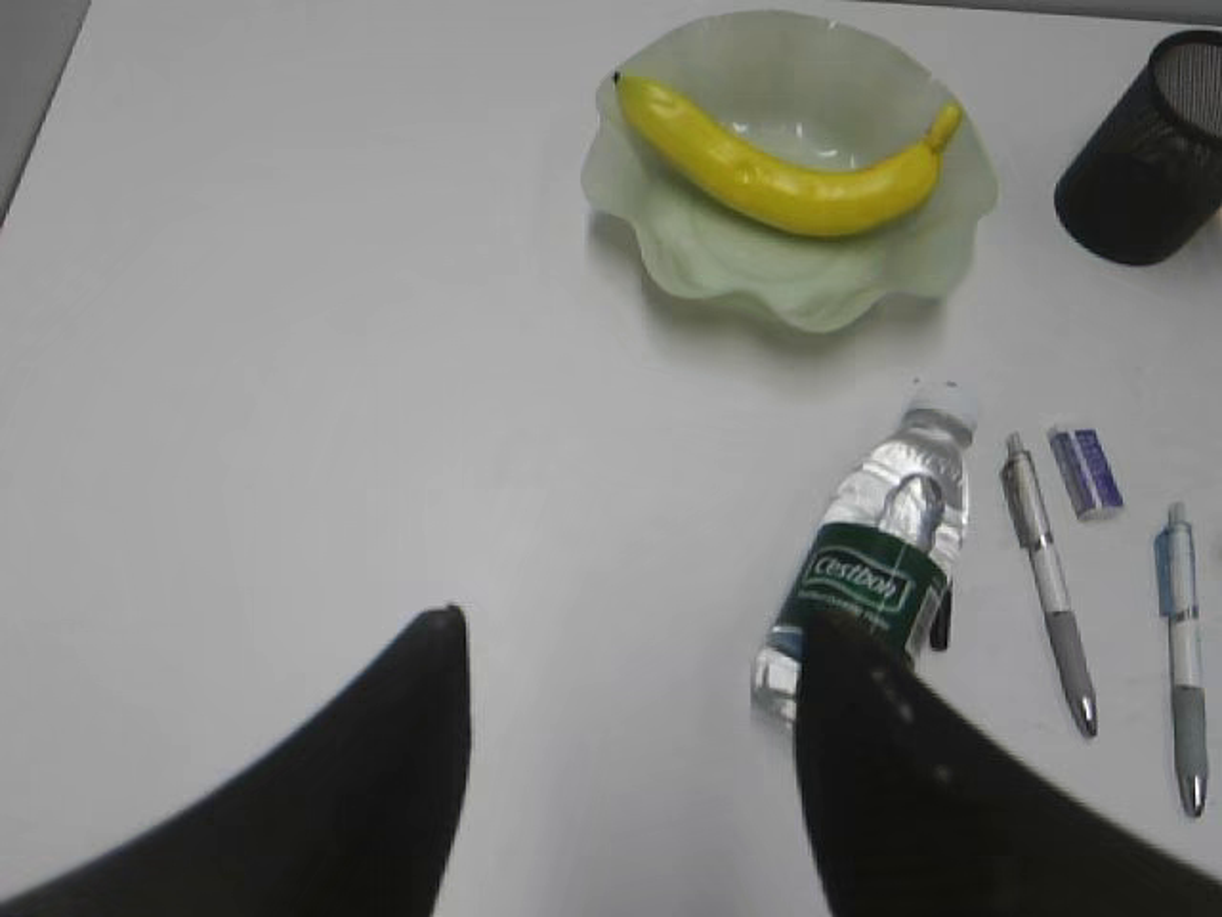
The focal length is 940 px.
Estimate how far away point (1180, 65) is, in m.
0.49
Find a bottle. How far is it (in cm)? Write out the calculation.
Pixel: (888, 539)
Edges: (818, 528), (947, 590)
Apparent size = √((947 − 818)² + (590 − 528)²) = 143 px
Real size ≈ 5.9 cm
Depth = focal length × real size ÷ apparent size = 940 × 5.9 ÷ 143 = 38.8 cm
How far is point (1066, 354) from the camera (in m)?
0.51
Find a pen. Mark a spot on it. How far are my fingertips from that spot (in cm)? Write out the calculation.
Where the fingertips would meet: at (632, 700), depth ≈ 12.0 cm
Pen: at (1020, 482), depth ≈ 46.6 cm
Ahead = object depth − fingertip depth = 46.6 − 12.0 = 34.6 cm
Right of the fingertips ≈ 19.9 cm
Down from the fingertips ≈ -0.6 cm
Distance = √(ahead² + right² + down²) = √(34.6² + 19.9² + (-0.6)²) = 39.9 cm
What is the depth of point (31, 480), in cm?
44.1
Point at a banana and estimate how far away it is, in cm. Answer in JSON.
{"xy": [804, 201], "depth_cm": 50.4}
